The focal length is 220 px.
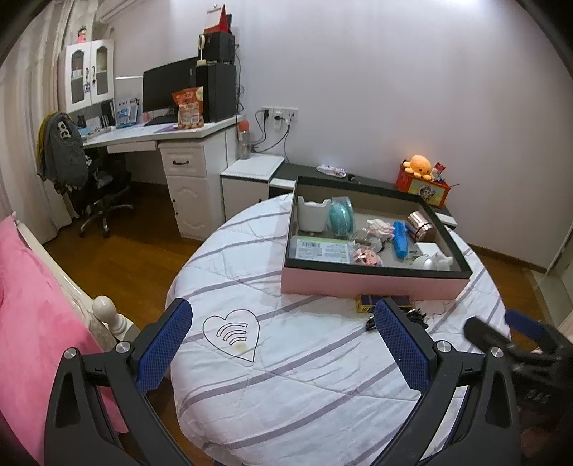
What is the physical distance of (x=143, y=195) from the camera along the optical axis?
1852mm

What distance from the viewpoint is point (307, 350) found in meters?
0.211

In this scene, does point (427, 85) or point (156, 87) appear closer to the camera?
point (427, 85)

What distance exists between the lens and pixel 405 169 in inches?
44.18

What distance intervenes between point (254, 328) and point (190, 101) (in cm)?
111.6

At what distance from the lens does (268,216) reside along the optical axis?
40.1 cm

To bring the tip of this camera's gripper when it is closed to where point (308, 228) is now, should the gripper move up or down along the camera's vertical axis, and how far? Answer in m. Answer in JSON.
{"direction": "up", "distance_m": 0.046}

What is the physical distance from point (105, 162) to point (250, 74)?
4.096 feet

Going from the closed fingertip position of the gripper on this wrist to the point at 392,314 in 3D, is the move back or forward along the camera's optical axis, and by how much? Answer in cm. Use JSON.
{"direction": "back", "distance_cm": 4.2}

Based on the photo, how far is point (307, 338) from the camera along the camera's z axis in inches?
8.73

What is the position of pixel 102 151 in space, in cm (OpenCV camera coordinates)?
(-134.6, -63.9, 116.0)

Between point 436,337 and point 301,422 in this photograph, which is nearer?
point 301,422

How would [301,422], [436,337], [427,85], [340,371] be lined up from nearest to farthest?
[301,422] < [340,371] < [436,337] < [427,85]

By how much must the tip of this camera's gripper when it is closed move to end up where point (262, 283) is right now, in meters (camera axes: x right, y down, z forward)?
(-0.024, 0.026, 0.150)

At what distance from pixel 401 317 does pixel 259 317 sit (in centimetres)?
18.5

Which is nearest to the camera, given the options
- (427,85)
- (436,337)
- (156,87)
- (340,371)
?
(340,371)

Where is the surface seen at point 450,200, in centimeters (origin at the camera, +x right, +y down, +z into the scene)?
(128.1, -26.5, 129.5)

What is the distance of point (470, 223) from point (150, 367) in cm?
205.9

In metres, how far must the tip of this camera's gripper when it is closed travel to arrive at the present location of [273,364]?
0.116

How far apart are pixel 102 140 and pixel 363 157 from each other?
187.8cm

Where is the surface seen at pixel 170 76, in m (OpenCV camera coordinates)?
(-0.762, -1.100, 1.079)

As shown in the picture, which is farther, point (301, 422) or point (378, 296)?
point (378, 296)

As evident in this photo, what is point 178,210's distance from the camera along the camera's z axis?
1276mm

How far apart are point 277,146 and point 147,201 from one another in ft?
4.227

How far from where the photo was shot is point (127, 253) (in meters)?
1.242

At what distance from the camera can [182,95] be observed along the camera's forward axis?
88.0cm

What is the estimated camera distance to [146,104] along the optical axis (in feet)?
4.022
